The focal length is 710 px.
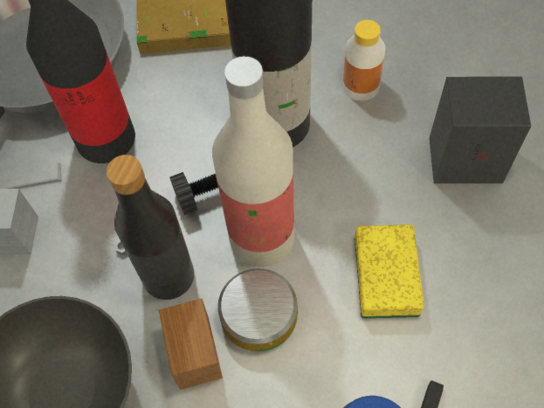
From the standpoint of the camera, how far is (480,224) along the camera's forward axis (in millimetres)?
824

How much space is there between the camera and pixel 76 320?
75.4cm

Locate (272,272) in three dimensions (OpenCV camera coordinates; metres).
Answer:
(0.000, 0.074, 0.768)

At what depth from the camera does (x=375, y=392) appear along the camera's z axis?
736 millimetres

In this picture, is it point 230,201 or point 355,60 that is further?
point 355,60

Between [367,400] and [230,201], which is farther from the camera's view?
[230,201]

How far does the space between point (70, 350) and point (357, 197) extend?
0.370 meters

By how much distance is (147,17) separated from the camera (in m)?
0.966

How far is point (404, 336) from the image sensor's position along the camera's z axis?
763mm

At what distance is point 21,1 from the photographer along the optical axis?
1002mm

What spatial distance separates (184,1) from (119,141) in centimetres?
24.4

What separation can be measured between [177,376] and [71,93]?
1.047 ft

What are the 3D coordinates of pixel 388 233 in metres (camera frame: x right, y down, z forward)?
(0.130, 0.033, 0.789)

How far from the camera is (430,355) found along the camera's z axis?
75.3 cm

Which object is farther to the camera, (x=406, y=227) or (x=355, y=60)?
(x=355, y=60)

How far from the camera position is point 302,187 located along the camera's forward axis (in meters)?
0.856

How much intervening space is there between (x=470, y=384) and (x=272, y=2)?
436 mm

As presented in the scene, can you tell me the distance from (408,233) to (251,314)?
0.197 metres

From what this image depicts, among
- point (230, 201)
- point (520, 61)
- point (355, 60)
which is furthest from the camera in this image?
point (520, 61)

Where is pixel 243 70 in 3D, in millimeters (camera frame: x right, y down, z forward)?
(-23, -106, 563)

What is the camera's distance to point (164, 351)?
30.11 inches

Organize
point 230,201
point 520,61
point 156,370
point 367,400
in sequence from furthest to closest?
1. point 520,61
2. point 156,370
3. point 230,201
4. point 367,400

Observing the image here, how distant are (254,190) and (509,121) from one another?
0.955 ft
